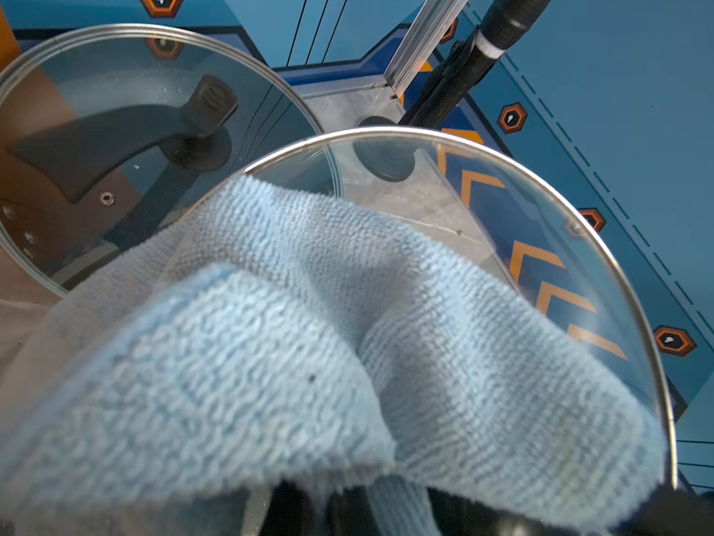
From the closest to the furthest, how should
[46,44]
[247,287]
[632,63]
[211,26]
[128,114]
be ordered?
[247,287], [128,114], [46,44], [211,26], [632,63]

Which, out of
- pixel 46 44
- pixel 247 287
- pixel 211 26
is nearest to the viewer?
pixel 247 287

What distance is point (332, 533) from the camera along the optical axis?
0.197 ft

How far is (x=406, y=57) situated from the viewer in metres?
0.624

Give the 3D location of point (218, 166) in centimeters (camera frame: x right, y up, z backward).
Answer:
(-12.4, 8.4, -26.8)

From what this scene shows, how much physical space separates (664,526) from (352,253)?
0.268ft

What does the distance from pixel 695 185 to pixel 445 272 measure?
55.4 cm

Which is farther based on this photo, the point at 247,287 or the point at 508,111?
the point at 508,111

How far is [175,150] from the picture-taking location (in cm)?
24.5

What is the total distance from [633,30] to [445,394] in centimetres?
57.5

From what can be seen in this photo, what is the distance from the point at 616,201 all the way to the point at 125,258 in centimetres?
62.8

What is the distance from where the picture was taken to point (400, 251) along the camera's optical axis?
3.39 inches

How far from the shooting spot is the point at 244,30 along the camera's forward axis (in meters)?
0.392

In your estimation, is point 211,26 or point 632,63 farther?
point 632,63

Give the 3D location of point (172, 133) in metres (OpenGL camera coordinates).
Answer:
(-0.131, 0.089, -0.208)

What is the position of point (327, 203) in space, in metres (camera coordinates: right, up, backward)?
(-0.009, 0.018, -0.095)

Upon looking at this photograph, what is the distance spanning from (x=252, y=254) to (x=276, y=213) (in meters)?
0.017

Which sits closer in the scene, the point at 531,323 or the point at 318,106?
the point at 531,323

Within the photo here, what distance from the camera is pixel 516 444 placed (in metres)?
0.070

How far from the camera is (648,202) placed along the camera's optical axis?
1.605 feet

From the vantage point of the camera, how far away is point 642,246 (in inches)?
20.12

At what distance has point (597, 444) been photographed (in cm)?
7.0
